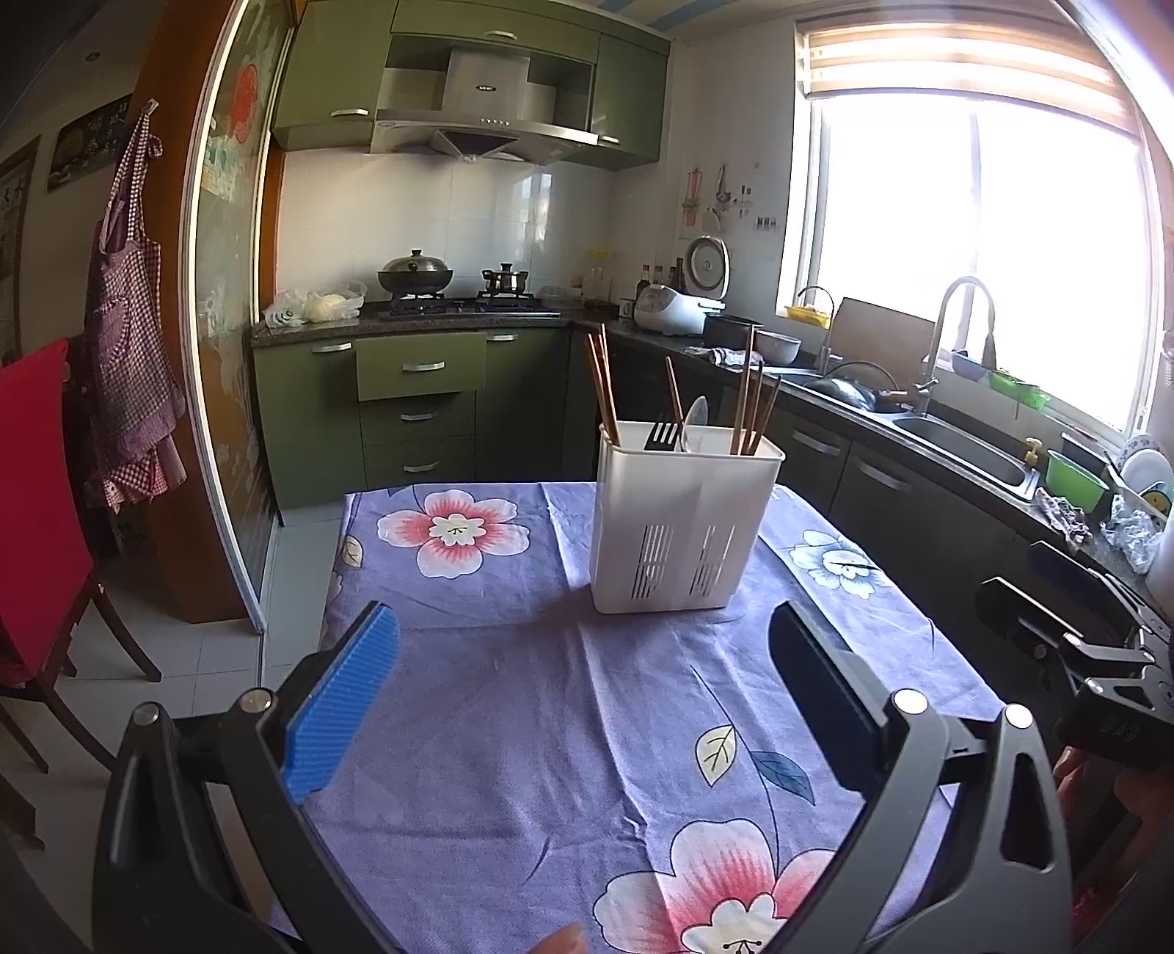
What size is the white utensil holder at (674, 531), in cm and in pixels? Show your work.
Actual span: about 16.3 cm
Opposite edges: (679, 610), (693, 427)
Span in pixels = sqrt((693 - 679)^2 + (610 - 427)^2) = 184 px
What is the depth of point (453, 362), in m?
1.546
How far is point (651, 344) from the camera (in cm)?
135.1
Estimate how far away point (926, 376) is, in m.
0.937
